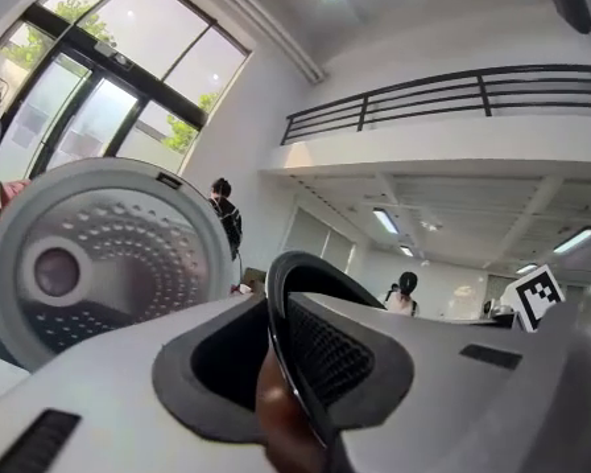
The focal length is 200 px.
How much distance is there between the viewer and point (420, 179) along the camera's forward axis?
2299 millimetres

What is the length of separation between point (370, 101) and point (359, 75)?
713 millimetres

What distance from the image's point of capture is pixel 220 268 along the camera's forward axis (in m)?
0.249

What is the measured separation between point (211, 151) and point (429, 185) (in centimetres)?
319.3

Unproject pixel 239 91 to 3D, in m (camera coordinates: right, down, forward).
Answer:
(-0.957, -2.488, 2.792)

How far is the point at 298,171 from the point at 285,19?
3215 millimetres

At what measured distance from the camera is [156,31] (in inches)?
63.88

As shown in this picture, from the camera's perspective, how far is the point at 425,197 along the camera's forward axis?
267.1 cm

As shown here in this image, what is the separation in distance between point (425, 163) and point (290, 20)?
3.917m

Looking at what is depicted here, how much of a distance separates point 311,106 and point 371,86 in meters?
1.165

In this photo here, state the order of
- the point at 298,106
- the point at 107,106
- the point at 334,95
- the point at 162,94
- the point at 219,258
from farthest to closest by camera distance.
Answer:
the point at 298,106
the point at 334,95
the point at 162,94
the point at 107,106
the point at 219,258

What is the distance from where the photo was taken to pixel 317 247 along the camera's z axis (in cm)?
501.5

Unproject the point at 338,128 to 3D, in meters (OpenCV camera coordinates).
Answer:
(0.658, -1.550, 2.621)

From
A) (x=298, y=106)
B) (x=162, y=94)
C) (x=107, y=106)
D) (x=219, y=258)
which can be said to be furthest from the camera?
(x=298, y=106)

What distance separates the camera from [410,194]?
2.760 metres

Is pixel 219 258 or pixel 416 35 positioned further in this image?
pixel 416 35

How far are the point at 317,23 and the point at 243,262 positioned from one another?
4.950 m

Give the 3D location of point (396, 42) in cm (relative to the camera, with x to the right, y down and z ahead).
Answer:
(176.9, -303.4, 215.3)

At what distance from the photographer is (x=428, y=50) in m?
1.842

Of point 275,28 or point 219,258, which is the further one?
point 275,28

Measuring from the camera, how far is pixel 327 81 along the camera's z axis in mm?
3018

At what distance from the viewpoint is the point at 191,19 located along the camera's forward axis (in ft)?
6.210
